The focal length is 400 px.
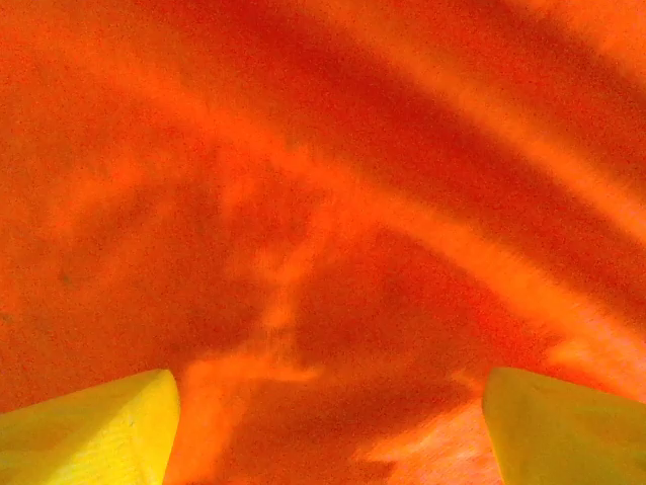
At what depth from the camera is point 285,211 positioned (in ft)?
0.462

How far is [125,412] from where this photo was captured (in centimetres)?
7.3

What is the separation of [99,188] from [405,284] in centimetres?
11.3

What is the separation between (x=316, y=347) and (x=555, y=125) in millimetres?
116

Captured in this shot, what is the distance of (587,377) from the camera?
0.155m

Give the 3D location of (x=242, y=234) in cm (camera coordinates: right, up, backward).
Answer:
(-2.9, 0.3, -14.2)

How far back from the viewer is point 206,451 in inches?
6.24

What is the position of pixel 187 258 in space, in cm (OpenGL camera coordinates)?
(-4.9, -0.6, -14.3)

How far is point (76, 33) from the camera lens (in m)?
0.126

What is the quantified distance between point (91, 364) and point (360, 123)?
0.438 feet

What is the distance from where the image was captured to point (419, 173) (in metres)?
0.139

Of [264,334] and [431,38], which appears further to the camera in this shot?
[264,334]

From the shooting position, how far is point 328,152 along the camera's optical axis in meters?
0.137

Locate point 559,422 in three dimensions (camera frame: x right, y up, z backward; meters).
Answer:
(0.039, -0.030, -0.065)

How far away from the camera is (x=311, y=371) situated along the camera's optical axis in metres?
0.154

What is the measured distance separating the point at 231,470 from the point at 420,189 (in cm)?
13.6

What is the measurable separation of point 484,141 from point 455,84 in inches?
0.85

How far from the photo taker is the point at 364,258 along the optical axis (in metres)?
0.145

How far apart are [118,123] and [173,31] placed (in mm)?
35
